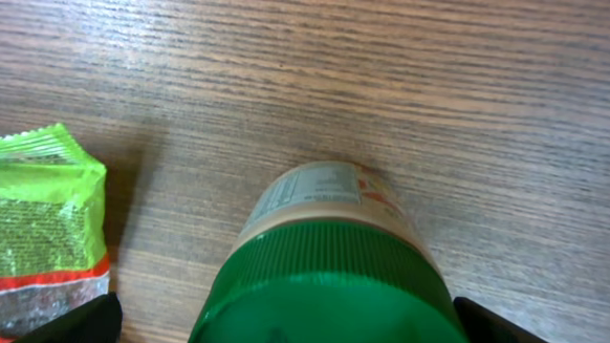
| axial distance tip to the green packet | 1.9 inches |
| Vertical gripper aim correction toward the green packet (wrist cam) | Up |
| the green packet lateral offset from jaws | Left 3.9 inches |
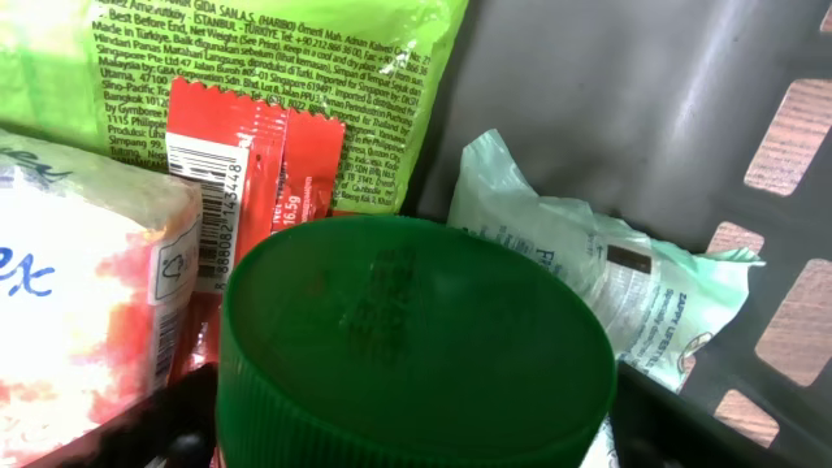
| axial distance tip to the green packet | 1.0 inches |
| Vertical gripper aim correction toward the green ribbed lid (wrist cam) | Up |
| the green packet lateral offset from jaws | Left 0.6 inches |
